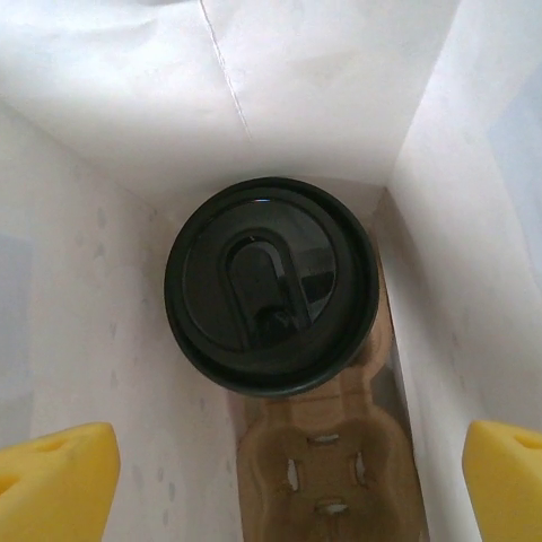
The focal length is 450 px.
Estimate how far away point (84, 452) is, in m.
0.081
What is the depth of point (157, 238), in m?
0.200
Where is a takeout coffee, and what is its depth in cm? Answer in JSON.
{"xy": [271, 282], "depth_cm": 16.5}
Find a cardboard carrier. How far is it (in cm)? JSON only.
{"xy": [316, 469], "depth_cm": 29.9}
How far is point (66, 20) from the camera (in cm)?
9.2
